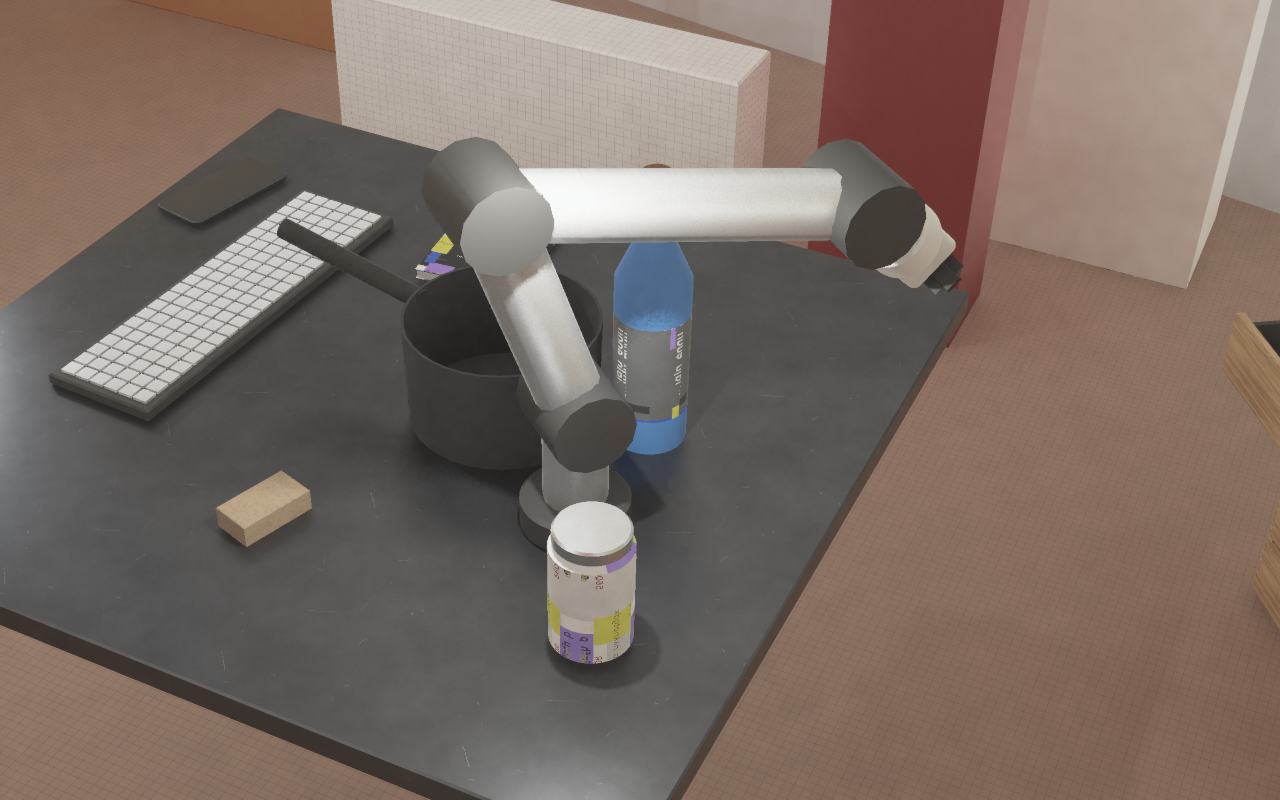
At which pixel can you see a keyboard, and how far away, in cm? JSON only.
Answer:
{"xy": [214, 308], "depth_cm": 192.4}

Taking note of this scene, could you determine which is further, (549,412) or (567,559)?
(549,412)

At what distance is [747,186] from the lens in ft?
4.83

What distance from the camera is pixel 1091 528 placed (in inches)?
113.92

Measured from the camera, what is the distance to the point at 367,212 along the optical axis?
2090mm

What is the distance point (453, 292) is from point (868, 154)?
19.81 inches

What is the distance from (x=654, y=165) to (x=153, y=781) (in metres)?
1.28

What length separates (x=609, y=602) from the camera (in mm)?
1491

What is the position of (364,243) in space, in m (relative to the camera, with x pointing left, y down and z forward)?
(0.319, -0.181, 2.051)

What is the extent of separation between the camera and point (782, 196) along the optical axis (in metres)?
1.48

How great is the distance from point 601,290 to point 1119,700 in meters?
1.10

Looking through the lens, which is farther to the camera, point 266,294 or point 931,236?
point 266,294

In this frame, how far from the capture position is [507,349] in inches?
74.47

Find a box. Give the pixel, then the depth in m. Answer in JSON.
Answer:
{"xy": [263, 508], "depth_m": 1.654}

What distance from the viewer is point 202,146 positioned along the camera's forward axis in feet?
12.52

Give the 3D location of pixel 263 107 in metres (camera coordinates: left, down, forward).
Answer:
(0.841, -0.653, 3.962)

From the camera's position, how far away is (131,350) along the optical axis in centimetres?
185.9

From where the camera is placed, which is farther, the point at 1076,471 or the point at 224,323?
the point at 1076,471

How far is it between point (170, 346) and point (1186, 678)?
1582 mm
